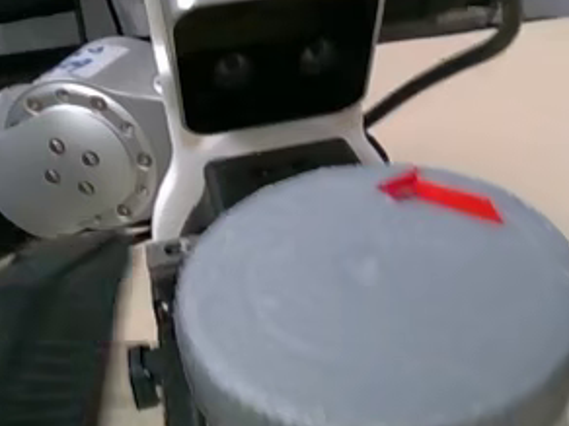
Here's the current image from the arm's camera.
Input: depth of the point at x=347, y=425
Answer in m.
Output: roughly 0.072 m
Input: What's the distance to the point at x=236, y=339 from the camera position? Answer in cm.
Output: roughly 8.1 cm
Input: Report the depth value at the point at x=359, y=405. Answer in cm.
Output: roughly 7.3 cm
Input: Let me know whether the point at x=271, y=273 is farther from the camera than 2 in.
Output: yes
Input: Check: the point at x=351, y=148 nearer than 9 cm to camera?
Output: no
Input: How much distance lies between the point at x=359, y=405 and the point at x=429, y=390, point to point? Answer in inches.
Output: roughly 0.3 in
